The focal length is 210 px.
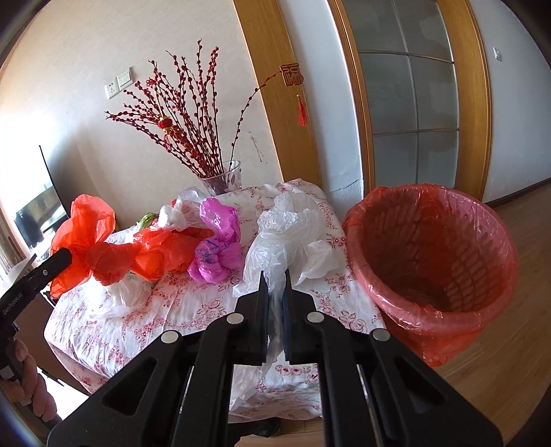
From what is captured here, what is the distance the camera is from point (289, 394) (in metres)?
0.17

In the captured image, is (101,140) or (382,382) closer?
(382,382)

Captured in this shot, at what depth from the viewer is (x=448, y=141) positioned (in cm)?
103.8

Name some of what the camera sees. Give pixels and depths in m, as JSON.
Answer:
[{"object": "red basket bin", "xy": [430, 248], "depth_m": 0.348}, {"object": "crumpled white plastic bag", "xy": [286, 237], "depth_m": 0.147}]

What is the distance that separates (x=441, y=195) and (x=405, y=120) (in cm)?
104.0

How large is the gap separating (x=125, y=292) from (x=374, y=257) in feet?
1.40

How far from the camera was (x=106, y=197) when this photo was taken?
913 mm

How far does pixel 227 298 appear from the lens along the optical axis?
0.25 meters

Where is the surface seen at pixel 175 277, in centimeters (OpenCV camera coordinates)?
(-15.9, 8.6, 30.5)

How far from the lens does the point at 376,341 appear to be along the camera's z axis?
61 mm

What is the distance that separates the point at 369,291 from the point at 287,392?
0.455 feet

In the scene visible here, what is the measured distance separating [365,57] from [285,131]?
0.71 m

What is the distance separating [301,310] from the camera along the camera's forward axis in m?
0.08

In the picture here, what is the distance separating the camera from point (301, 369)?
0.16 meters

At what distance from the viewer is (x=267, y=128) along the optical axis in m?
0.78

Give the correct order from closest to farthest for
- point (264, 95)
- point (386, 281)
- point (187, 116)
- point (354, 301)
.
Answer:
point (354, 301) → point (386, 281) → point (187, 116) → point (264, 95)

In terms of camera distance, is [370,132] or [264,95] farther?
[370,132]

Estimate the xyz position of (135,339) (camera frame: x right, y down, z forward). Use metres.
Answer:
(-0.190, 0.159, 0.210)
